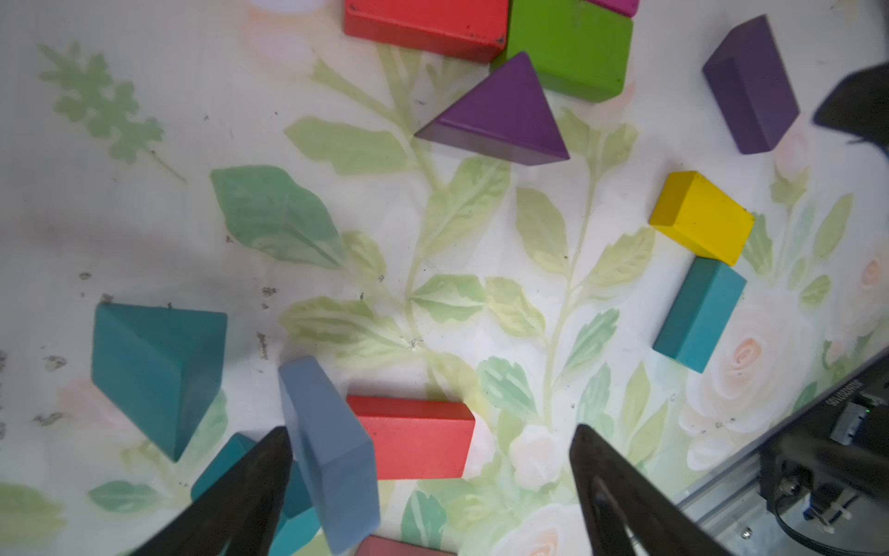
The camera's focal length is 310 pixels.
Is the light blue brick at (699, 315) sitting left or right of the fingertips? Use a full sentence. With the gripper as reference, the light blue brick at (699, 315) sits to the right.
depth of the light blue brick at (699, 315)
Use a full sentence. From the viewpoint of this photo, the light blue brick at (699, 315) is 183 mm away.
